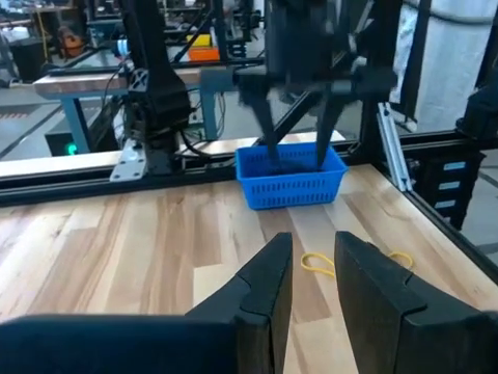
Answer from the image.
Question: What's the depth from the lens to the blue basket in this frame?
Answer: The camera sees the blue basket at a depth of 458 mm.

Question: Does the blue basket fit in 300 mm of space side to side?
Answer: Yes

